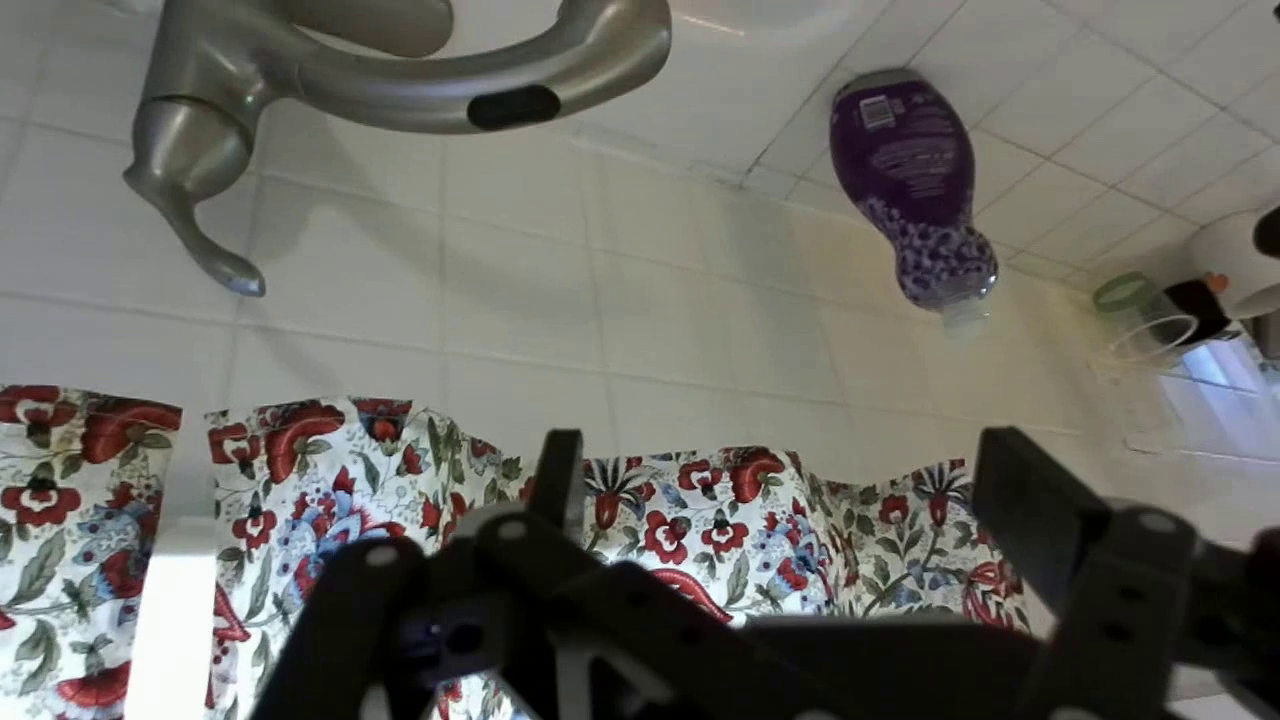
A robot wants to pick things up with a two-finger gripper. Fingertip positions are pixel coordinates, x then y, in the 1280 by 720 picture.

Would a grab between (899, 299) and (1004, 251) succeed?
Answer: Yes

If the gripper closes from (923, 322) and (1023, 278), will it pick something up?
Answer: No

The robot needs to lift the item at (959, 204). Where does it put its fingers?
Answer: [[889, 294], [994, 233]]

